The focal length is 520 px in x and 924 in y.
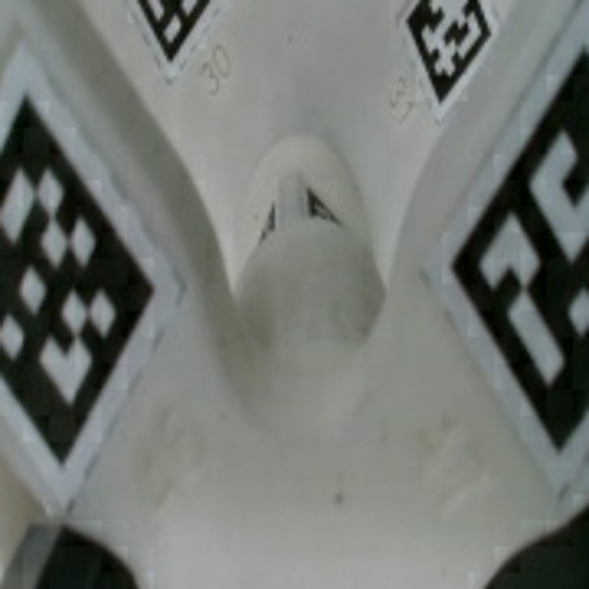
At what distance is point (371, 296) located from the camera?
0.103 m

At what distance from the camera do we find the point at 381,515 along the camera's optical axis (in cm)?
6.3

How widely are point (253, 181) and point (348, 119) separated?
0.034 metres

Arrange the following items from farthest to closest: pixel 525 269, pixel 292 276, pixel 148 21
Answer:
1. pixel 148 21
2. pixel 292 276
3. pixel 525 269

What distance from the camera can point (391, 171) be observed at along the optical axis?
0.176 metres

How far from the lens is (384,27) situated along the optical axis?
0.545 feet

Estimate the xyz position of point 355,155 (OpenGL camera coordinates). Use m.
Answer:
(0.021, 0.027, -0.174)

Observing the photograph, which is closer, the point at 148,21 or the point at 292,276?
the point at 292,276

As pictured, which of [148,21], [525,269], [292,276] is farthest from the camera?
[148,21]

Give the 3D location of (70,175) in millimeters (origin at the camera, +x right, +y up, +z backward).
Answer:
(-24, 7, -56)

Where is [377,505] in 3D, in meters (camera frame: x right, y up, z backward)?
(0.010, -0.014, -0.063)

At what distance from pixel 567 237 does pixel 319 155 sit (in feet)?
0.386

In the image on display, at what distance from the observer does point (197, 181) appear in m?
0.175

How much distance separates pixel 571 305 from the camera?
0.194ft

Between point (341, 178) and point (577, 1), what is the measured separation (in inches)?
4.76

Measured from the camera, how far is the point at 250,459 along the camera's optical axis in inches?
2.46

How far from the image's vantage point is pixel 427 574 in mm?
65

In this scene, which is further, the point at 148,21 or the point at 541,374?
the point at 148,21

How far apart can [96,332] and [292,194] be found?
8.3 cm

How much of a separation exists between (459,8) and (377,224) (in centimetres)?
4.8

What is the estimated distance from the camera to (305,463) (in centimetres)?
6.2

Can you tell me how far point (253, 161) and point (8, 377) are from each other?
4.64 inches

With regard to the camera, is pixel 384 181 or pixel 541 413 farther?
pixel 384 181
